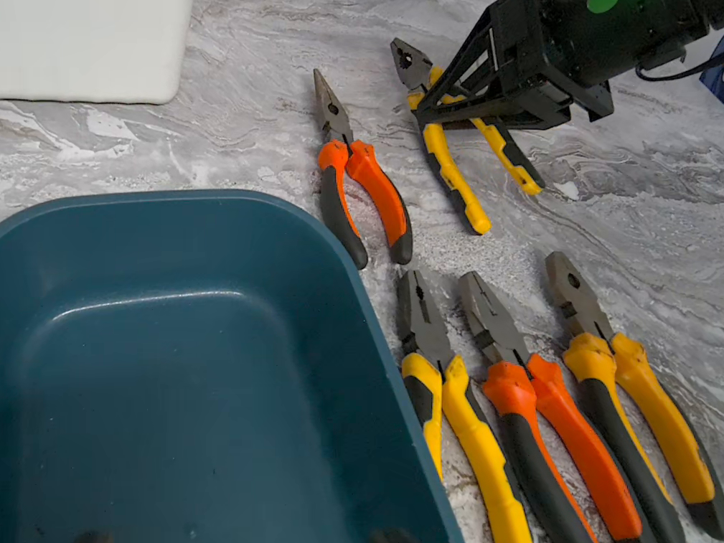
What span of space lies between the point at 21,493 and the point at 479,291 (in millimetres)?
263

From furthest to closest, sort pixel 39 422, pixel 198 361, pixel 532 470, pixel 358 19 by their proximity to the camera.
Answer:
pixel 358 19 → pixel 532 470 → pixel 198 361 → pixel 39 422

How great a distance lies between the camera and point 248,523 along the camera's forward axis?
201 mm

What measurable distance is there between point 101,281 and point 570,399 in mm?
256

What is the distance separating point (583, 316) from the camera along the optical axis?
0.337 metres

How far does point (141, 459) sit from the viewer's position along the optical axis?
0.635 feet

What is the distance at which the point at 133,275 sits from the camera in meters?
0.225

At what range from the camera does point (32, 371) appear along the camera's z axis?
18.9 centimetres

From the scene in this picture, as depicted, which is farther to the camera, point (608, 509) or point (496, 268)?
point (496, 268)

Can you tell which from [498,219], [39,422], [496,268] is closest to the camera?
[39,422]

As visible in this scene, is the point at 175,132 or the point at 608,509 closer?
the point at 608,509

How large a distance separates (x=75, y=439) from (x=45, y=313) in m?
0.060

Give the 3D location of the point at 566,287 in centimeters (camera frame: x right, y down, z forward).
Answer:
(12.3, 1.0, 34.8)

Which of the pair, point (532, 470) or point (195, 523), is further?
point (532, 470)

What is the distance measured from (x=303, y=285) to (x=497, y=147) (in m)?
0.211

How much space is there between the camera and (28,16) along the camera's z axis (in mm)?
223

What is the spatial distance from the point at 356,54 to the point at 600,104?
192mm

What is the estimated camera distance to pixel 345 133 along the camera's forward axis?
1.153 feet

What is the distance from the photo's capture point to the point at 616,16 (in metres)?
0.314

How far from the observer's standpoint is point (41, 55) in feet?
0.797

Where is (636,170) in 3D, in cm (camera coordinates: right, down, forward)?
(22.5, -8.0, 48.9)

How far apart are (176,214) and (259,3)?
0.954 ft

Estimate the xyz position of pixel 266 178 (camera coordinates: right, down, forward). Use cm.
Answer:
(-6.5, -5.8, 31.7)
